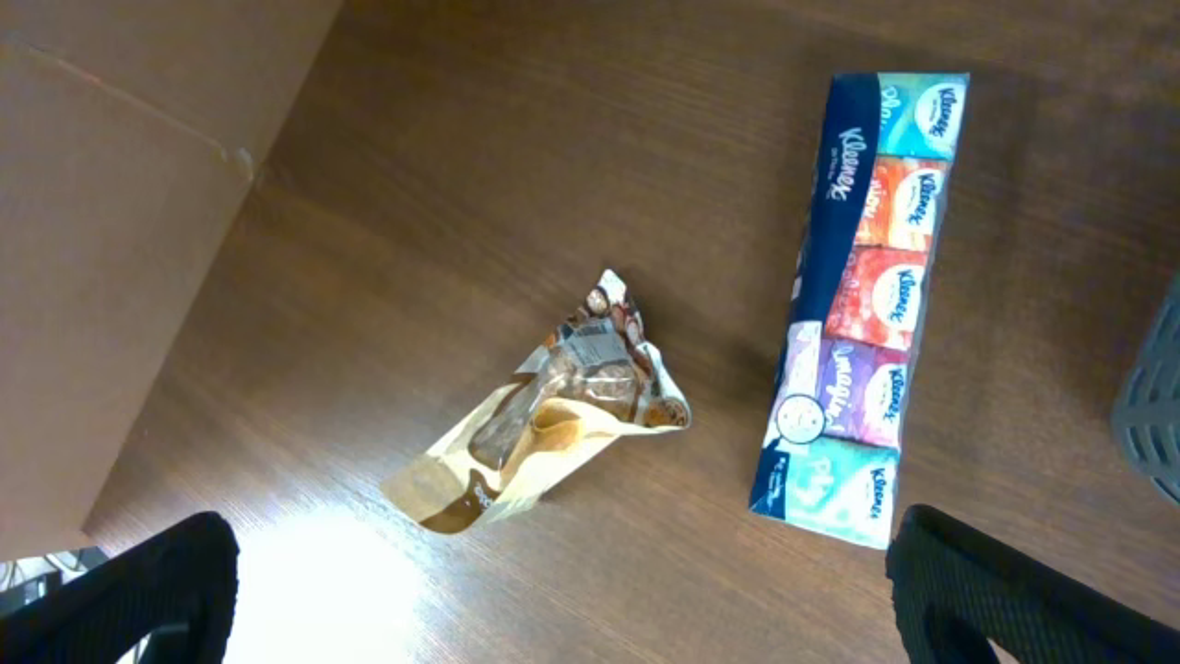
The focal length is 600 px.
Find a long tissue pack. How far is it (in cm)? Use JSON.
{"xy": [825, 482], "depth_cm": 31.8}
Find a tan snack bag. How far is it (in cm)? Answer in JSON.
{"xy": [592, 390], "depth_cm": 37.7}
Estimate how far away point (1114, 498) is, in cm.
32.7
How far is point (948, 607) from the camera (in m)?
0.080
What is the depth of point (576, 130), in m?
0.466
